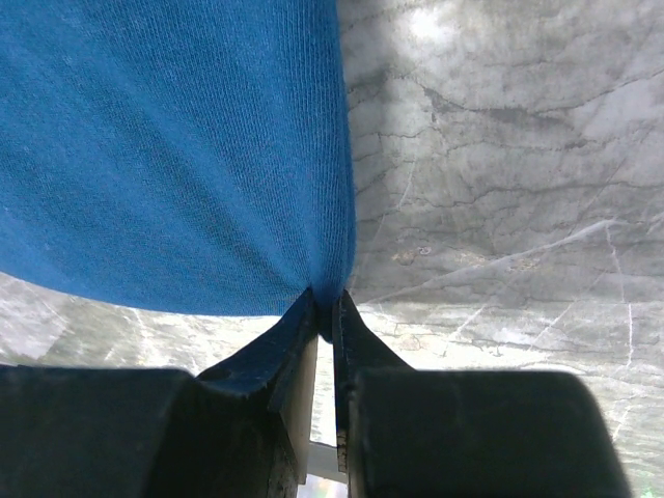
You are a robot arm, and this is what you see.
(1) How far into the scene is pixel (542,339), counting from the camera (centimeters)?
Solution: 13.7 cm
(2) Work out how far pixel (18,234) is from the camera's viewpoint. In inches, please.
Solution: 6.0 in
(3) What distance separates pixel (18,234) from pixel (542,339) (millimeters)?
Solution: 195 mm
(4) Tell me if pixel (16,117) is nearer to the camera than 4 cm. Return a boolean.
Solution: false
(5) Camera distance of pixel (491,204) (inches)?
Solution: 3.9 in
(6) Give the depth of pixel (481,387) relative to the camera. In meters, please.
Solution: 0.033 m
